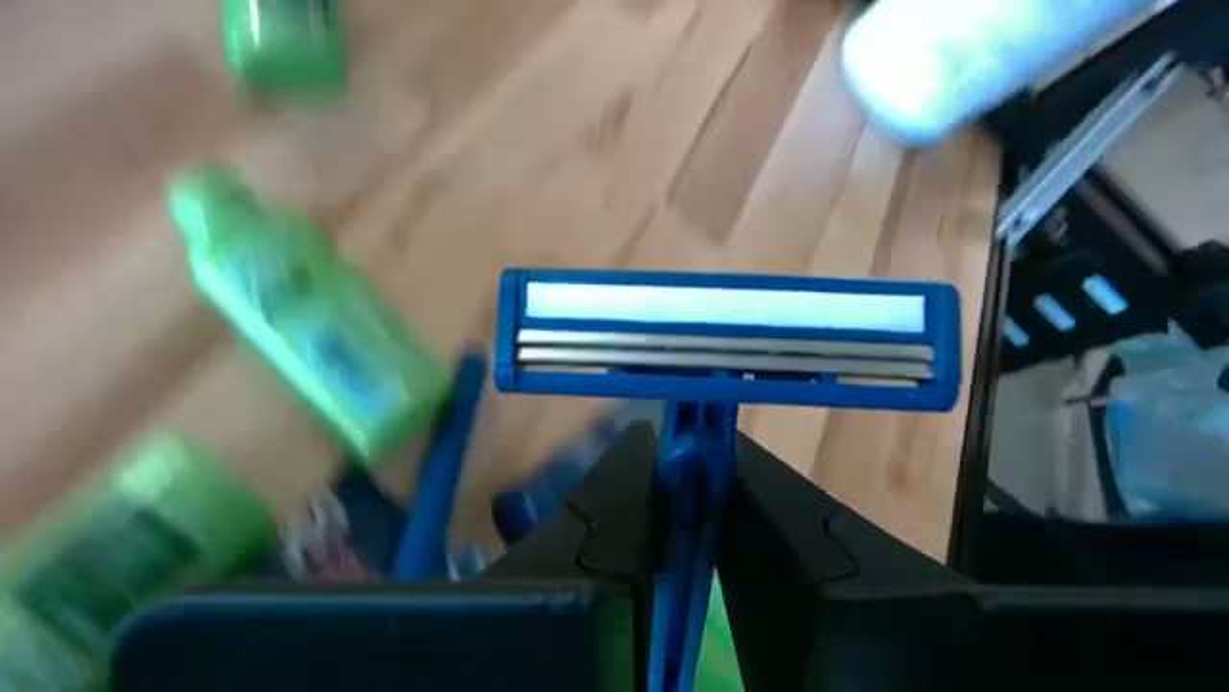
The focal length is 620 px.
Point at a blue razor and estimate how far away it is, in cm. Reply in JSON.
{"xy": [711, 343], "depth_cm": 6.2}
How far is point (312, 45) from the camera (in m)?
0.217
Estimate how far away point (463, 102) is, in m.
0.268
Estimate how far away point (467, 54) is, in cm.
27.7
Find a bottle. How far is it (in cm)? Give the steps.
Position in the image: (296, 298)
Edges: (255, 346), (345, 262)
Apparent size = √((345 − 255)² + (346 − 262)²) = 123 px
Real size ≈ 3.7 cm
Depth = focal length × real size / apparent size = 620 × 3.7 / 123 = 18.7 cm
